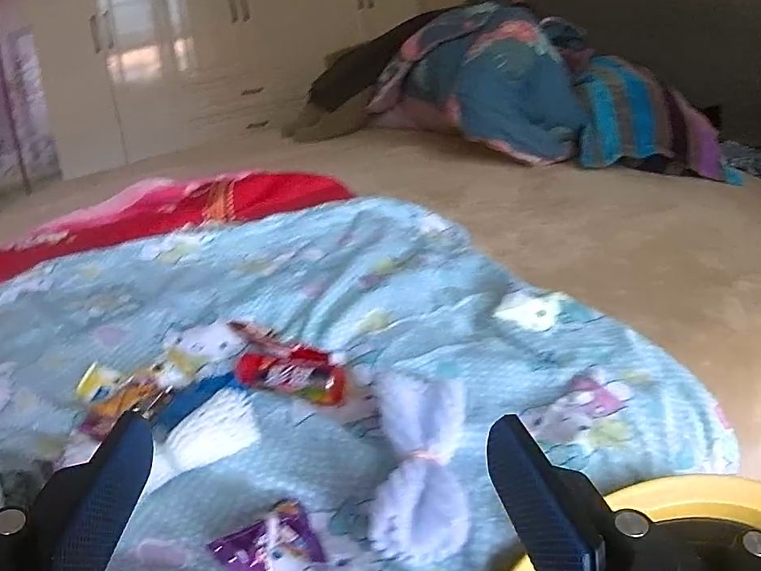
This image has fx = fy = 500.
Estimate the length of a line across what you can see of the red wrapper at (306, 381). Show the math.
Real span ≈ 9.6 cm
Edges: (235, 373), (346, 386)
Apparent span = √((346 − 235)² + (386 − 373)²) = 112 px
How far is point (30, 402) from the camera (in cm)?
38.7
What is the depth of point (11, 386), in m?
0.407
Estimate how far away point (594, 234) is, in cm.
64.7
